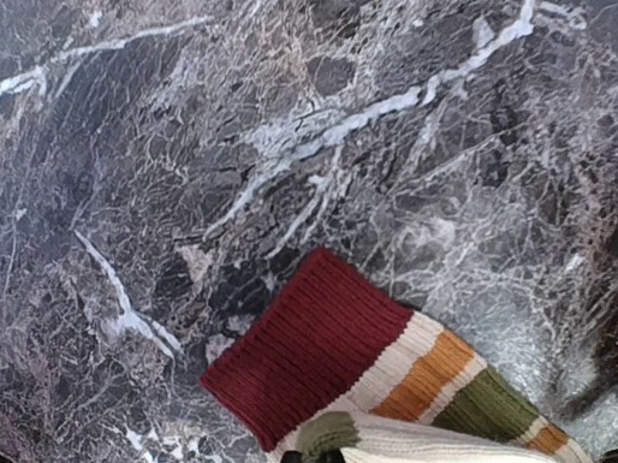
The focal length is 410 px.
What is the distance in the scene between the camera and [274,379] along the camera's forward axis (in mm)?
143

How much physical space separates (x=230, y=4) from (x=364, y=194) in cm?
9.4

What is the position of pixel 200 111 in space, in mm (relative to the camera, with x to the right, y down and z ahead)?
(-42, -46, 151)

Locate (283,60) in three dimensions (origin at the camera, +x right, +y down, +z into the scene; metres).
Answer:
(-0.009, -0.063, 0.145)

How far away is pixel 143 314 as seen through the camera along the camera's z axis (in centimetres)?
15.7

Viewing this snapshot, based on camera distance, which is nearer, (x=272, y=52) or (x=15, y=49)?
(x=272, y=52)

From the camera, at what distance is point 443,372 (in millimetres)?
133

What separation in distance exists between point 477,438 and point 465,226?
72 mm

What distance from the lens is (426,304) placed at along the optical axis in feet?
0.454

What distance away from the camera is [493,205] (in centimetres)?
13.4

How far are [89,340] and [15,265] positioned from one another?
0.194 feet

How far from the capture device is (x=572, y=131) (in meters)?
0.127

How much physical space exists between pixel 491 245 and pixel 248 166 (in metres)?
0.091

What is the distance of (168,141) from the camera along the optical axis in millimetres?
153

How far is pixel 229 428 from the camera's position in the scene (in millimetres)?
152

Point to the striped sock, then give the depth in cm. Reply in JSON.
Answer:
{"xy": [428, 378], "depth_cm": 13.3}

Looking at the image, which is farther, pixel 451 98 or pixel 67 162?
pixel 67 162
